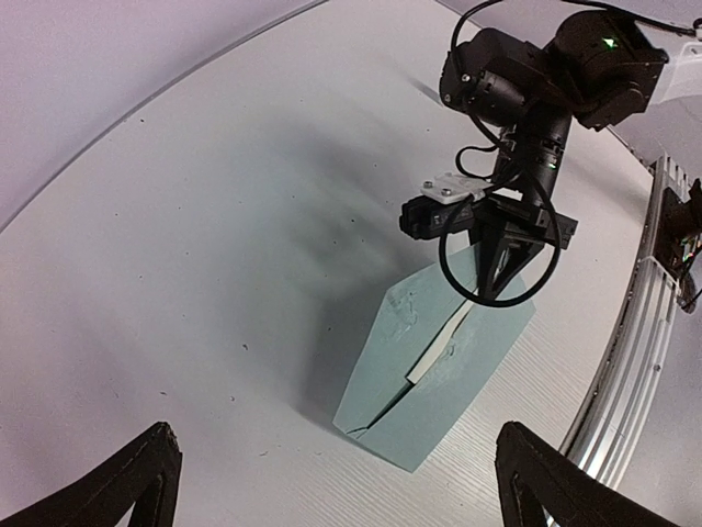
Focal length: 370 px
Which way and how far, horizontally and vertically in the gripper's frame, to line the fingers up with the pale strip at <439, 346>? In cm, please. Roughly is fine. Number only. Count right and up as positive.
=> (8, -11)
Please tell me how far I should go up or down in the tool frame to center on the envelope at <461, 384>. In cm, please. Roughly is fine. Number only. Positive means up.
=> -15
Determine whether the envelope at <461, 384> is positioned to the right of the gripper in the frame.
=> Yes.
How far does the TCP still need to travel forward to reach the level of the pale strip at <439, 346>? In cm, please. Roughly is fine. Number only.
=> 18
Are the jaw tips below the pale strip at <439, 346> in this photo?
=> Yes.
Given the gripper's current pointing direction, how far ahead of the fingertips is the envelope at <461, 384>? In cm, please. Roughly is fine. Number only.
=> 17
